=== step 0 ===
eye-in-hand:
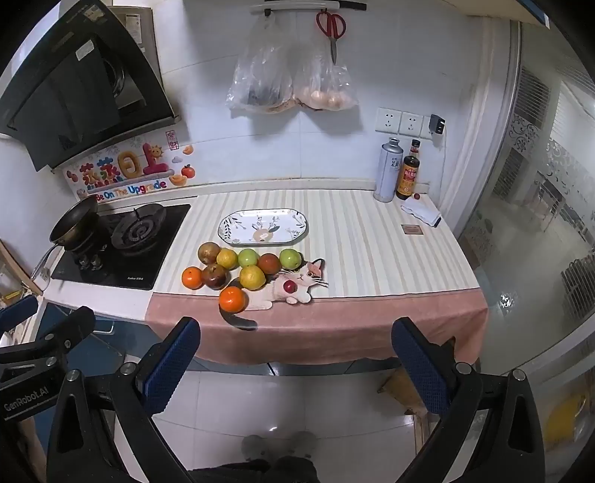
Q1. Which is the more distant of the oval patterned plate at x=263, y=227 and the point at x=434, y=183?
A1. the point at x=434, y=183

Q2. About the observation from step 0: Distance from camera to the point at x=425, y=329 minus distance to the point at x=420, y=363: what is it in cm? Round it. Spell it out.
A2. forty-four centimetres

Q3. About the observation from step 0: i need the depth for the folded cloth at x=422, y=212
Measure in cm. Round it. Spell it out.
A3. seventy-six centimetres

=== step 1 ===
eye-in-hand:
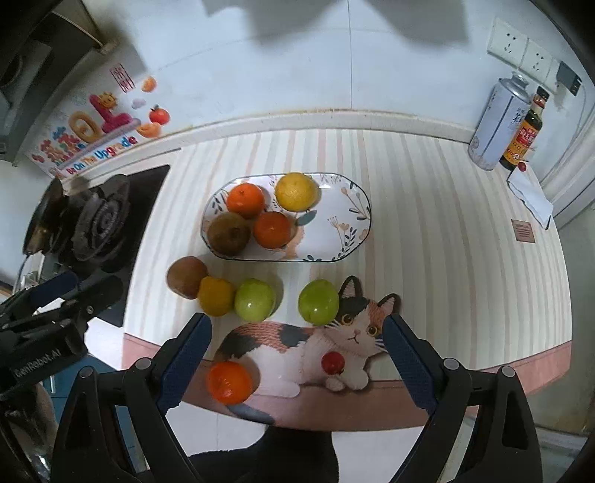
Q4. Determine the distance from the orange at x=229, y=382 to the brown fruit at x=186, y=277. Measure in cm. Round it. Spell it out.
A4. sixteen centimetres

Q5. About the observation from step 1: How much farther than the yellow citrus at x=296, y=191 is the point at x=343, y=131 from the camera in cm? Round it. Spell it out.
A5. eleven centimetres

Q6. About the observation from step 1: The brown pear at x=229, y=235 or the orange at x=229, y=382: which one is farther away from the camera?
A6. the brown pear

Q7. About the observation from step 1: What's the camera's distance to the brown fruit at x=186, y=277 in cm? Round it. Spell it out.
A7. thirty-one centimetres

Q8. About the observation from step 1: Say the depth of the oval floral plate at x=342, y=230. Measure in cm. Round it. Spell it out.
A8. thirty-five centimetres

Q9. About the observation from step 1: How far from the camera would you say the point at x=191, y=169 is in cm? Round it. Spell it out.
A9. forty-six centimetres

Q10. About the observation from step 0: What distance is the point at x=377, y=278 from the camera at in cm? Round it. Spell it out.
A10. fifty-nine centimetres

